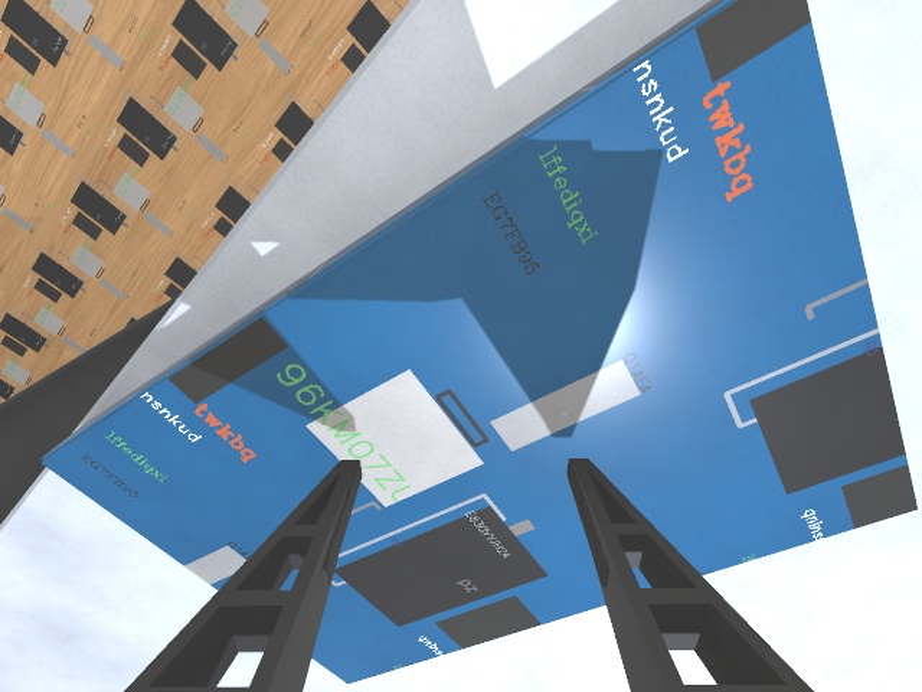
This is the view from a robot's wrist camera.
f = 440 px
side offset from the jaws to the spot at pixel (366, 607)	37 mm to the left
required lateral move for the book	Right
the spot at pixel (95, 640) separation from fingertips	245 mm
sideways and up-down TCP shift to the spot at pixel (110, 646)	181 mm to the left / 156 mm down
the book offset above or below gripper aim (wrist camera)	31 mm up
jaw tips to the book forward along the gripper's pointing direction	9 mm
vertical aim offset for the spot at pixel (366, 607), gripper frame	83 mm down
